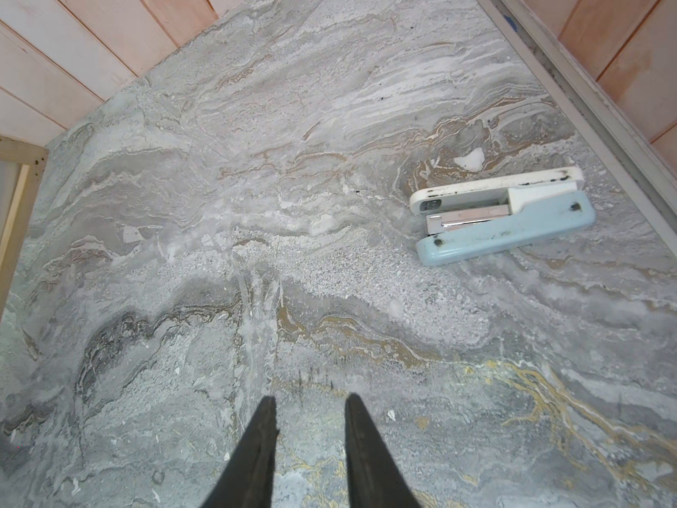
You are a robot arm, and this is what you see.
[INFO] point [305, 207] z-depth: 26.5 cm
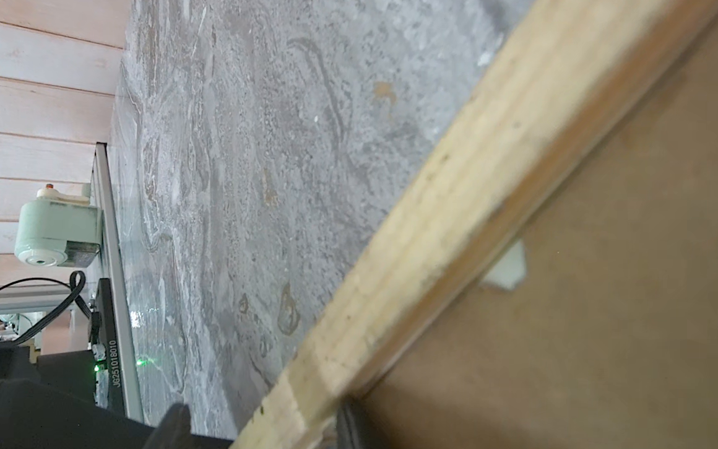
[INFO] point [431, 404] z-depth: 8.6 cm
